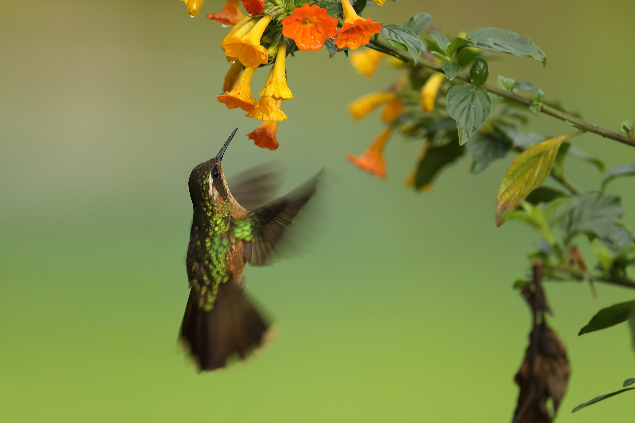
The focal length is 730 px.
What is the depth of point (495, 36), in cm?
28.8
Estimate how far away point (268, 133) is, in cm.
28.6
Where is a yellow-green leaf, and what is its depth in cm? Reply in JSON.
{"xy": [526, 175], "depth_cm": 29.2}
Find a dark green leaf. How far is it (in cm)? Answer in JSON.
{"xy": [505, 42], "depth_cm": 28.3}
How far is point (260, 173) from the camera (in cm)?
35.6
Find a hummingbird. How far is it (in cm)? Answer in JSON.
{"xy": [228, 257], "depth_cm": 30.3}
